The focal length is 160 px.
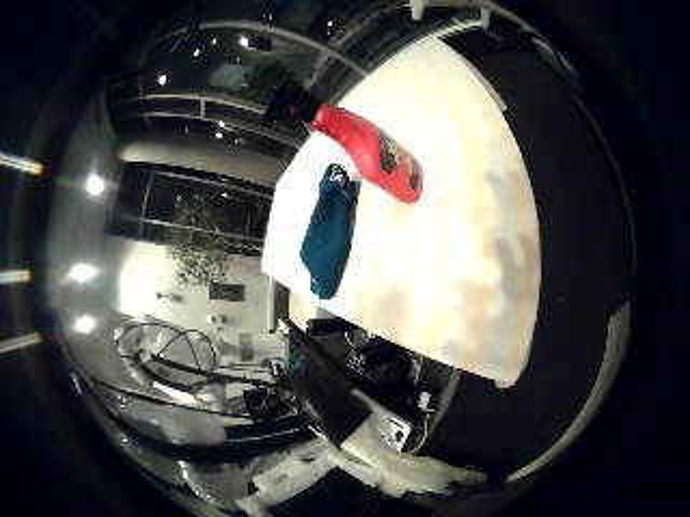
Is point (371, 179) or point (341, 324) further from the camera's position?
point (341, 324)

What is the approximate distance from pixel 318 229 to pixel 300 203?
46.4 centimetres

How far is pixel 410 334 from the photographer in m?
0.255

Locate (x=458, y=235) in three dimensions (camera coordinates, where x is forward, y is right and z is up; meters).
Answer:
(0.219, 0.176, 0.028)

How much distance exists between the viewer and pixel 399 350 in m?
0.386

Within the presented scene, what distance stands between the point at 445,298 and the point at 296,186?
0.966 m

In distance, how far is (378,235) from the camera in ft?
1.165

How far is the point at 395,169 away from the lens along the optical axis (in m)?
0.229

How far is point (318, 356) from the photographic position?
0.384 metres

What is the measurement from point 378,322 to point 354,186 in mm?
361

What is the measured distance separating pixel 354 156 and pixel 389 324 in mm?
296

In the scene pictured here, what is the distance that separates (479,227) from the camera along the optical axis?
0.193 m

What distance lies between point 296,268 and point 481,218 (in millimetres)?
653

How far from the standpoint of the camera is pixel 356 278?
15.28 inches

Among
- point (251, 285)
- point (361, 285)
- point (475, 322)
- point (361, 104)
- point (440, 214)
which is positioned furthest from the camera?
point (251, 285)

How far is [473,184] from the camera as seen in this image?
0.203 meters

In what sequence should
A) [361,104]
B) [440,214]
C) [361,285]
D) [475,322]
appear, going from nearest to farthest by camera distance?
[475,322] < [440,214] < [361,285] < [361,104]

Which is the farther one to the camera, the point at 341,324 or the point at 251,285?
the point at 251,285

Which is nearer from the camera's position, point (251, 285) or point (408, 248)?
point (408, 248)

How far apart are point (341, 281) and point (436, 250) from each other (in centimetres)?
25.7

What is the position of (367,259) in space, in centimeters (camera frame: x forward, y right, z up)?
(37.1, 5.5, -1.3)

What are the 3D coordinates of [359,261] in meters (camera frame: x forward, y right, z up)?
(0.392, 0.037, -0.019)

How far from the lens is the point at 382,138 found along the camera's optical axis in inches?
8.43
